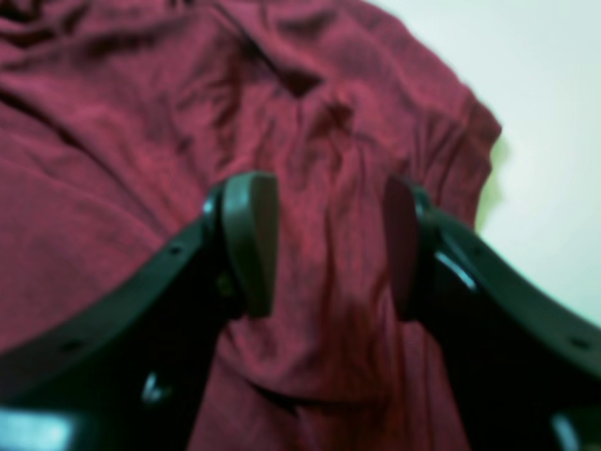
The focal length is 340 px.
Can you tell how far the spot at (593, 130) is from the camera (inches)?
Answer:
5.9 in
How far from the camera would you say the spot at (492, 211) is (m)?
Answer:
0.145 m
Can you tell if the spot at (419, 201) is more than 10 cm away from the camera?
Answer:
No
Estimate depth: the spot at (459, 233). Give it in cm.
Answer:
8.0 cm
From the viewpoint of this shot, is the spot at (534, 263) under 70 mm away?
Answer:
No
